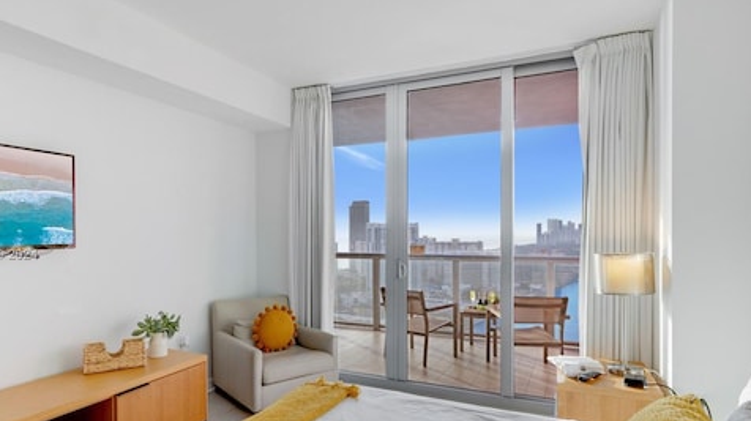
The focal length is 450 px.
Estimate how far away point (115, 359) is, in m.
2.79
